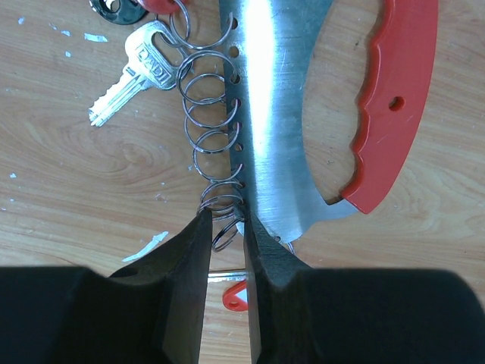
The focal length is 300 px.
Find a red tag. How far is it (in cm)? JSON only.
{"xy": [235, 297], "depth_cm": 18.6}
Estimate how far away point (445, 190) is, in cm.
16.1
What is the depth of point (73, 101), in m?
0.125
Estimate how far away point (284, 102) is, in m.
0.127
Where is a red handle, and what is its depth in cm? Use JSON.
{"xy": [403, 45], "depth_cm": 11.7}
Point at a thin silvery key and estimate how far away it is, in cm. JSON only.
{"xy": [148, 70], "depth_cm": 12.0}
